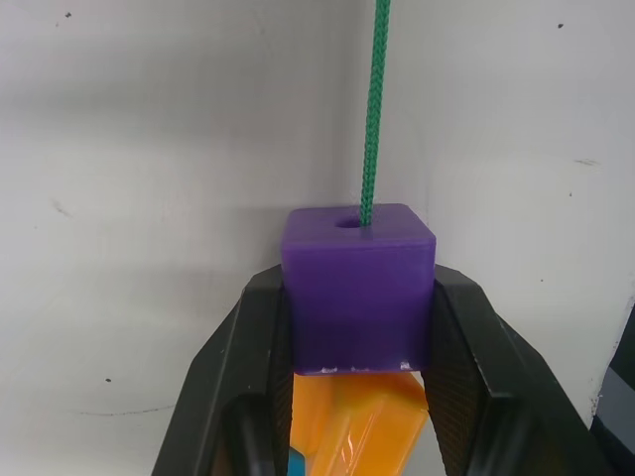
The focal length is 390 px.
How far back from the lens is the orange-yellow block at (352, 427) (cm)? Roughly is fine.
9
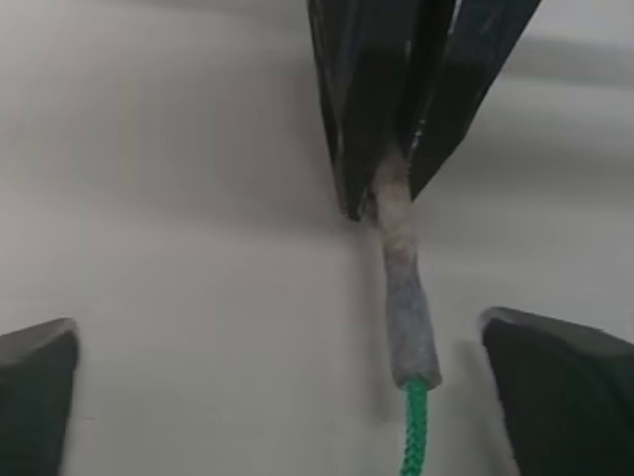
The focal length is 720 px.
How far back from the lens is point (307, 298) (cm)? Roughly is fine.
11
